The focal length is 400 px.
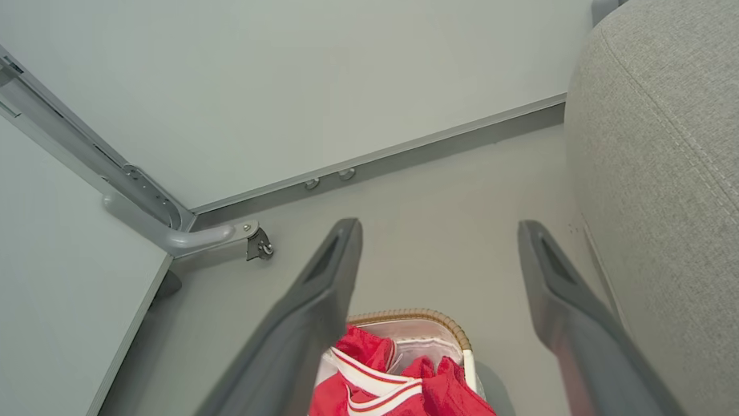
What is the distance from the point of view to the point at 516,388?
48.1 cm

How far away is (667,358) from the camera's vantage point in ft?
0.77

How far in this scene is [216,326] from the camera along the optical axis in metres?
0.84

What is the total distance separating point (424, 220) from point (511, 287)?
9.51 inches

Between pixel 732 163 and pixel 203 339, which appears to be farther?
pixel 203 339

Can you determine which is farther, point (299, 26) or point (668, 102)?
point (299, 26)

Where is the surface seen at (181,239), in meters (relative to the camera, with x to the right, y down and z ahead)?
(-0.412, 0.070, 0.935)

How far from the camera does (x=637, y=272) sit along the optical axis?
0.879ft

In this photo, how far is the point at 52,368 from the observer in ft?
2.23

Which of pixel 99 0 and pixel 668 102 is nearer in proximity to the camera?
pixel 668 102

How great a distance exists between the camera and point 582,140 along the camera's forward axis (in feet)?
1.21

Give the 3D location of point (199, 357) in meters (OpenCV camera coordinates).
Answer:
(-0.330, 0.292, 0.807)

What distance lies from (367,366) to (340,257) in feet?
1.24

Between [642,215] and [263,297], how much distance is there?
0.73 meters

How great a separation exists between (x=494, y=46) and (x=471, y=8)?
74mm

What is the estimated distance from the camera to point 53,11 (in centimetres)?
73.1

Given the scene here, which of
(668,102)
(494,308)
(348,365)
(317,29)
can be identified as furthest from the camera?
(317,29)

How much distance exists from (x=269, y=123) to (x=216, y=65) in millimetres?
139

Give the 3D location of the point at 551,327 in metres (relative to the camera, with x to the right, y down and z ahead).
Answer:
(0.040, 0.026, 0.081)

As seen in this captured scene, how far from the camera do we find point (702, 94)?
22.8 cm

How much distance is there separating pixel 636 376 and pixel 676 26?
13.24 inches

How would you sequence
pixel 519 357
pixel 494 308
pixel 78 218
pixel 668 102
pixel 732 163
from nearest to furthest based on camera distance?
pixel 732 163
pixel 668 102
pixel 519 357
pixel 494 308
pixel 78 218

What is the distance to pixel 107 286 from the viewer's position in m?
0.81
